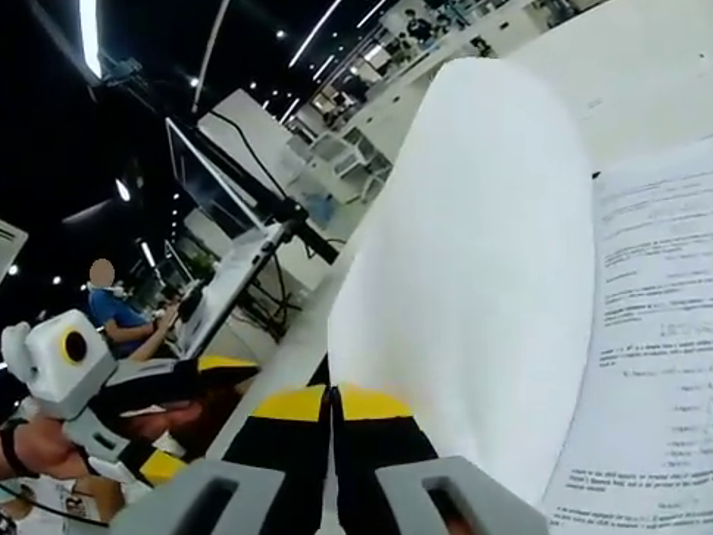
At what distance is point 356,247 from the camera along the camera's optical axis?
55.1 centimetres

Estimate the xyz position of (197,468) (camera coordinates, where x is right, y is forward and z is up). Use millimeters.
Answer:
(-34, 52, -46)

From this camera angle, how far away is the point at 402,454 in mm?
71

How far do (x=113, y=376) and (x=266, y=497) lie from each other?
0.740 feet

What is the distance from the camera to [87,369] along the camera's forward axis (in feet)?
0.507

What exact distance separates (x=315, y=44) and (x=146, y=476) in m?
5.925

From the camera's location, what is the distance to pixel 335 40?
14.661ft

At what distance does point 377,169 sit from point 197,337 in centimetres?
301.4

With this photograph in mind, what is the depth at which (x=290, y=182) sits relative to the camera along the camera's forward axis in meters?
4.175

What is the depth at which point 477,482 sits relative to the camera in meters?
0.055

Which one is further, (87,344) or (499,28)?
(499,28)

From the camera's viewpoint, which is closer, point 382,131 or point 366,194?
point 382,131

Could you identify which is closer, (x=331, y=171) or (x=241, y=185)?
(x=241, y=185)

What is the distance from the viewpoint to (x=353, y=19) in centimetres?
427.2

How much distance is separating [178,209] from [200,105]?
1974 mm

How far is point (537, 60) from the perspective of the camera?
481 millimetres

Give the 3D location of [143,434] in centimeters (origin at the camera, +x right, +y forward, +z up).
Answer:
(-16.6, 18.0, -13.9)

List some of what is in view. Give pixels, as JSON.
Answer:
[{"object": "lifted page", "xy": [490, 263]}]
